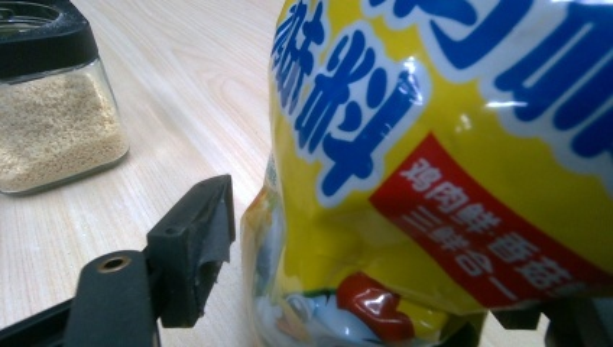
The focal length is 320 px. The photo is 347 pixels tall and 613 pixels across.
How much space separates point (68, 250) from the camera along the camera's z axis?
0.154 m

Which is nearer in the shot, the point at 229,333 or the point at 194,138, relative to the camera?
the point at 229,333

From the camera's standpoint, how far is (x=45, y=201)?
173 millimetres

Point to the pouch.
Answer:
(450,165)

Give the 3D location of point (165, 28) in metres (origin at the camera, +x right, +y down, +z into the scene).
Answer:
(-0.167, -0.172, 0.371)

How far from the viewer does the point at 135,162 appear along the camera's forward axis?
8.00 inches

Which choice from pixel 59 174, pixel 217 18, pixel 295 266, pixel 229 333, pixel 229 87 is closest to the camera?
pixel 295 266

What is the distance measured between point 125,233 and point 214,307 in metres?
0.065

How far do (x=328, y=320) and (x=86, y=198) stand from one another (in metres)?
0.180

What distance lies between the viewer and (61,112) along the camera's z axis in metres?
0.162

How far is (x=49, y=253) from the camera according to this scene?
0.152 m

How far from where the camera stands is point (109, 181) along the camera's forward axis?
189 mm

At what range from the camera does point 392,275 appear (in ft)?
0.167

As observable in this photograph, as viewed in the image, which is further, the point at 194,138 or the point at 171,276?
the point at 194,138

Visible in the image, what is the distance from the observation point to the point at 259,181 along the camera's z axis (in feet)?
0.668

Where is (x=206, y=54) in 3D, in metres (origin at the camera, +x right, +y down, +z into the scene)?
(-0.106, -0.127, 0.333)

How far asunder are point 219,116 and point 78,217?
0.121 meters
